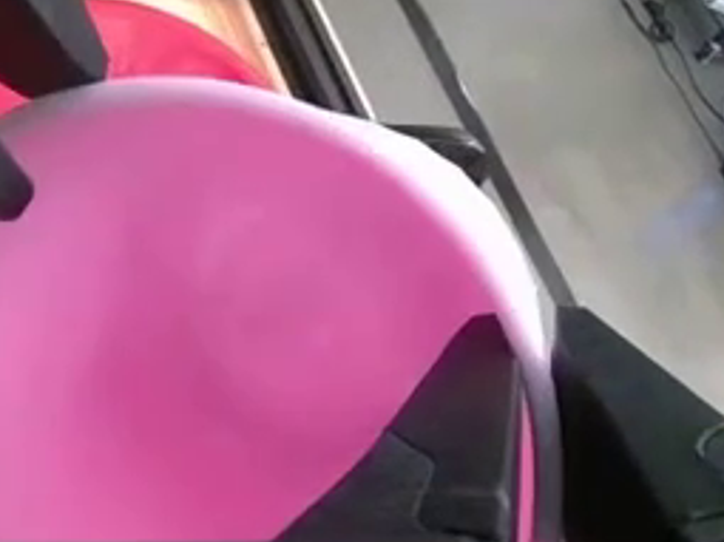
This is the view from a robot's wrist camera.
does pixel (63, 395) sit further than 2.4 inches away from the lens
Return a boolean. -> True
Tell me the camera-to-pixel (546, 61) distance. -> 93.3 inches
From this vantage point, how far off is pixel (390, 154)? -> 4.2 inches
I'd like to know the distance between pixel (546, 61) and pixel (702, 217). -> 23.9 inches
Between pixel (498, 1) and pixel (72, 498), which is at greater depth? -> Pixel (498, 1)
